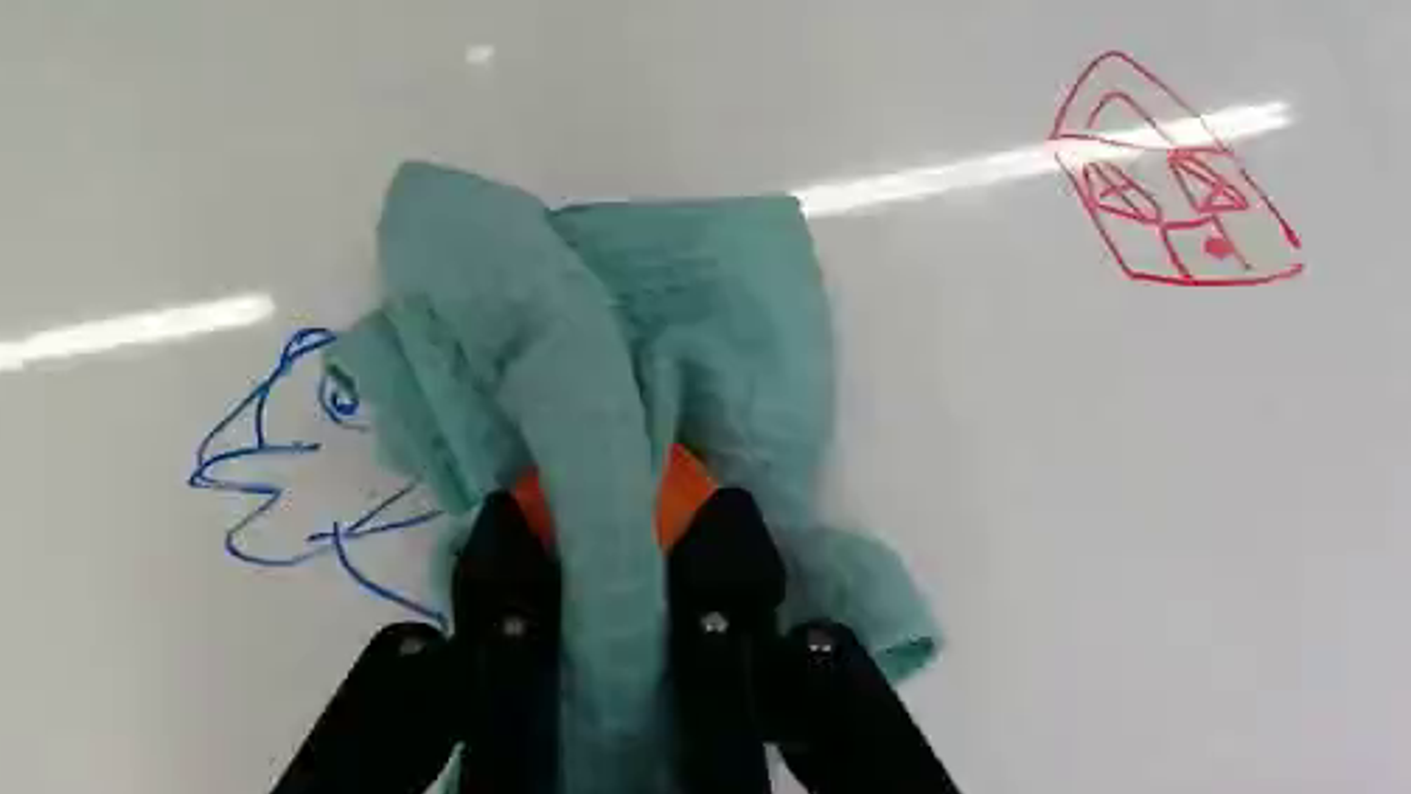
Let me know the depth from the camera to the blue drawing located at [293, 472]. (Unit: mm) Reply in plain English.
Measured from the camera, the blue drawing located at [293, 472] is 216 millimetres away.
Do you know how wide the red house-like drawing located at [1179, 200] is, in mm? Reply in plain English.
The breadth of the red house-like drawing located at [1179, 200] is about 94 millimetres.
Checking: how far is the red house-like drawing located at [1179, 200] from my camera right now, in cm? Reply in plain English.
Along the camera's viewing axis, the red house-like drawing located at [1179, 200] is 24.0 centimetres out.
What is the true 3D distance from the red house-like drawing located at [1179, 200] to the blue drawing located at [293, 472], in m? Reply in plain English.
Measured point to point, the red house-like drawing located at [1179, 200] and the blue drawing located at [293, 472] are 0.324 metres apart.
